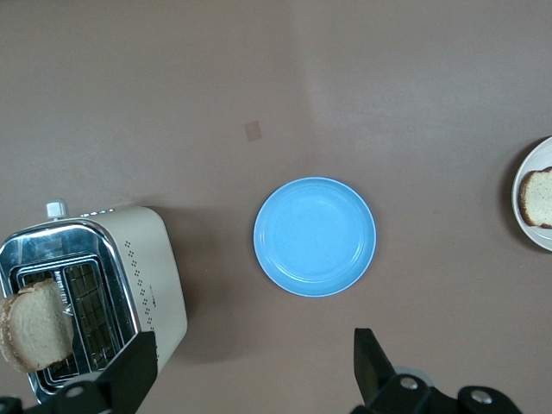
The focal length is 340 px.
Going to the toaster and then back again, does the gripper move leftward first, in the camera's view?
yes

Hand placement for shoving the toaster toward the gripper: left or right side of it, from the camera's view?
left

